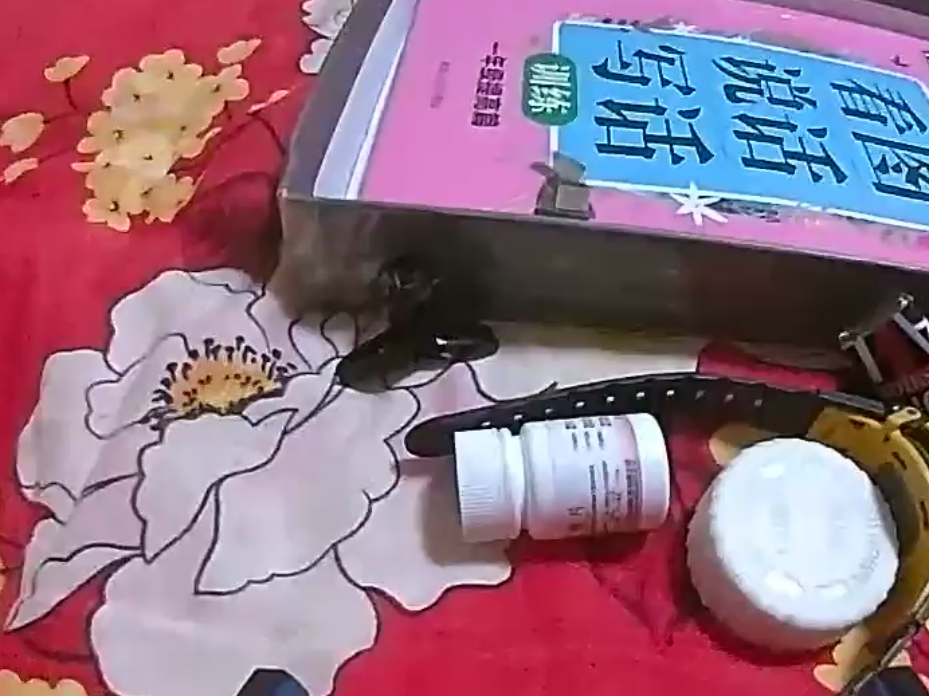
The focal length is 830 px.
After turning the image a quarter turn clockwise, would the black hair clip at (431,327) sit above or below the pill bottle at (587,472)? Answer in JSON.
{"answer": "above"}
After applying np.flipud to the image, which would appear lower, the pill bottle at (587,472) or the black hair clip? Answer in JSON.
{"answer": "the black hair clip"}
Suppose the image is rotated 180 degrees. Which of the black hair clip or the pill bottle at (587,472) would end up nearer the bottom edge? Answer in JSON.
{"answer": "the black hair clip"}
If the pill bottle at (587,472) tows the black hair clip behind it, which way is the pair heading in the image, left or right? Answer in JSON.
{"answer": "right"}
